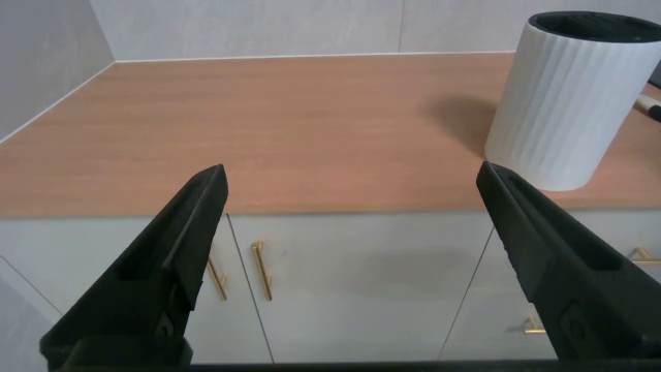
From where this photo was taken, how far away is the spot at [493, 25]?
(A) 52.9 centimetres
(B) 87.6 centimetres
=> B
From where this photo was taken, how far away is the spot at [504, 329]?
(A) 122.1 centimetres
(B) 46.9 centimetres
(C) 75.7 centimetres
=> C
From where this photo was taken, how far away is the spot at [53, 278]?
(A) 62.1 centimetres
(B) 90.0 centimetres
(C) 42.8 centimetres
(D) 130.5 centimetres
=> A
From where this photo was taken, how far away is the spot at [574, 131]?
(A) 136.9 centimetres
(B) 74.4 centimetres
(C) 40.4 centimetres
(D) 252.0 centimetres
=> C
